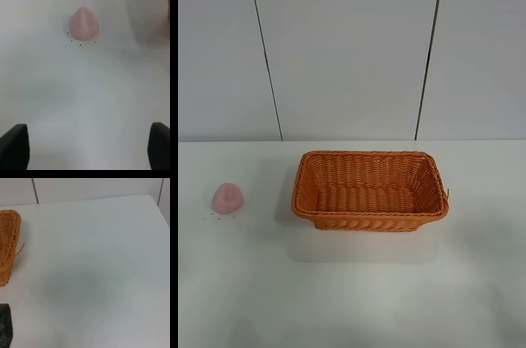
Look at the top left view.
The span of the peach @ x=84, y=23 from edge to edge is 8.3 cm.
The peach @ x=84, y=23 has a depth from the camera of 44.7 cm.
